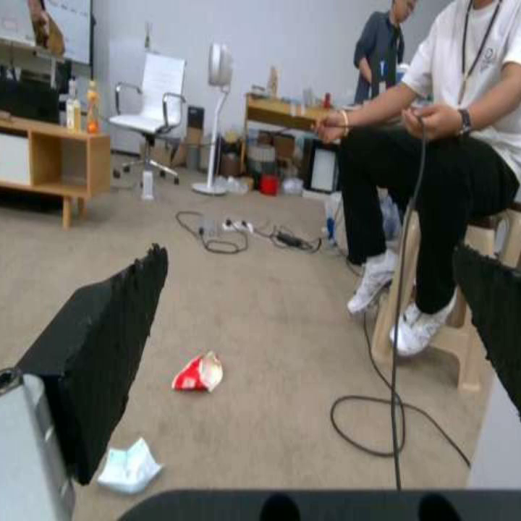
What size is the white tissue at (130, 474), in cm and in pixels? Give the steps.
Actual size ≈ 10.8 cm
Endpoints: (113, 449), (141, 490)
Size in pixels = √((141 − 113)² + (490 − 449)²) = 50 px
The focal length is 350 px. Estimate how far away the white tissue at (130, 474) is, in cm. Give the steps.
Depth = focal length × actual size ÷ size in pixels = 350 × 10.8 ÷ 50 = 75.6 cm
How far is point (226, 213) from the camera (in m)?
2.784
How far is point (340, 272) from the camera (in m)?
2.058
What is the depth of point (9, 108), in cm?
194.0
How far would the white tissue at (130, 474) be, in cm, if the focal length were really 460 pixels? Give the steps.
Depth = focal length × actual size ÷ size in pixels = 460 × 10.8 ÷ 50 = 99.4 cm
